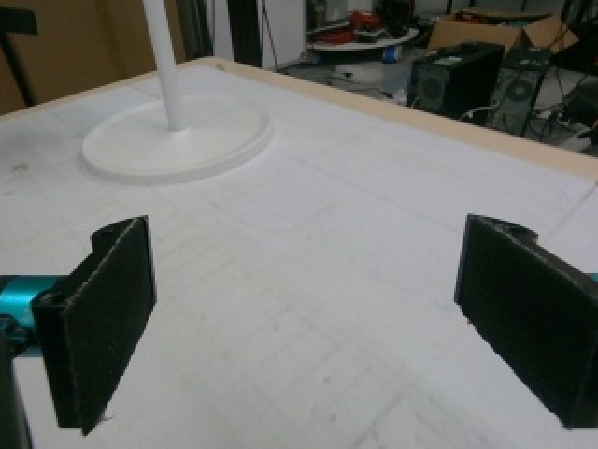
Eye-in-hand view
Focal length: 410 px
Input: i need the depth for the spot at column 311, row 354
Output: Somewhere near 8.6 inches.
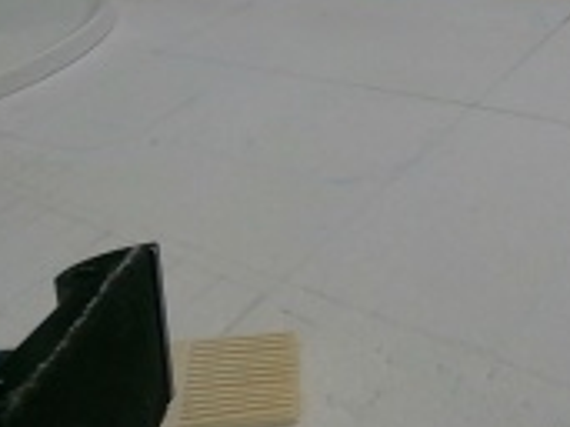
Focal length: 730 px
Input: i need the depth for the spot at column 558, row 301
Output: Somewhere near 7.8 inches.
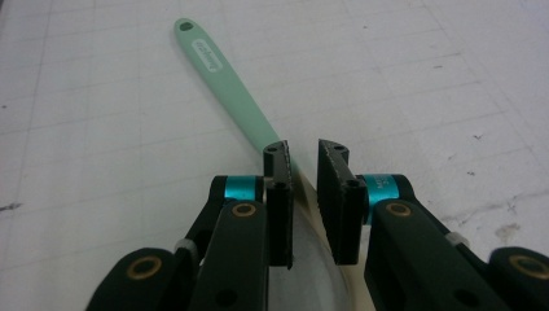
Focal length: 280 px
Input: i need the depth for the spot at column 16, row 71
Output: Somewhere near 5.5 inches.
